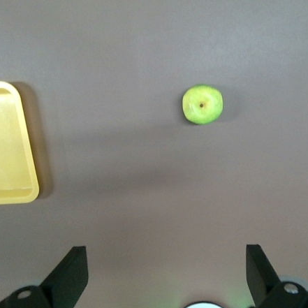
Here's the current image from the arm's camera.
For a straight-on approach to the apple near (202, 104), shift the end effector 4.6 centimeters right and 10.7 centimeters up.
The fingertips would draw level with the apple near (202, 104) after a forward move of 34.1 centimeters.
